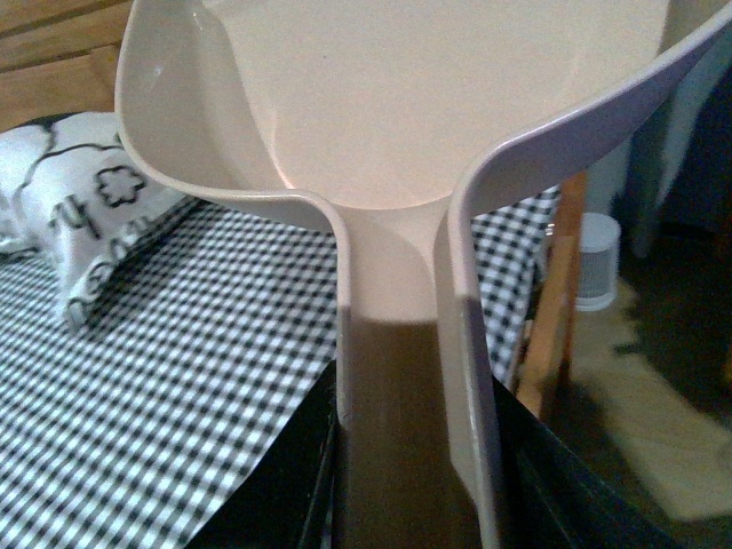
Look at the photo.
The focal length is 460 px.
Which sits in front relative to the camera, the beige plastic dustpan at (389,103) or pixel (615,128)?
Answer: pixel (615,128)
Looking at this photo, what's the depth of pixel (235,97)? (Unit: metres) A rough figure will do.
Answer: 0.23
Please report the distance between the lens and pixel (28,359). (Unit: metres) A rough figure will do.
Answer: 0.57
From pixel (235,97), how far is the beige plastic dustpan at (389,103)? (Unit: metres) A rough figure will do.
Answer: 0.08
